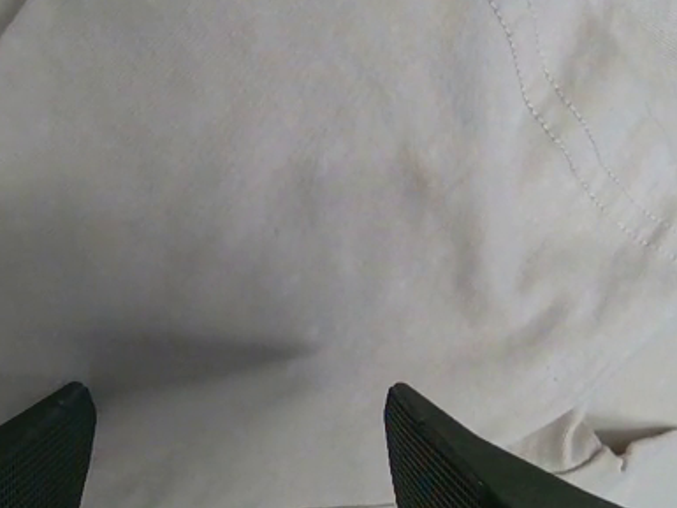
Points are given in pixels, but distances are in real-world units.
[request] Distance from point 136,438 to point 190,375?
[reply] 0.8 inches
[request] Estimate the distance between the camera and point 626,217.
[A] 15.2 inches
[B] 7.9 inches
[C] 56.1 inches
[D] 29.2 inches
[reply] B
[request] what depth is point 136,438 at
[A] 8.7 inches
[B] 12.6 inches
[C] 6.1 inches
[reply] C
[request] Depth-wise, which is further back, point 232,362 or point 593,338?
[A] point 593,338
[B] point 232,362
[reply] A
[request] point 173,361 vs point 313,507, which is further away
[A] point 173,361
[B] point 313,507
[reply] B
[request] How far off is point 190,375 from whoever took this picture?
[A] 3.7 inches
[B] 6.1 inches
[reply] B
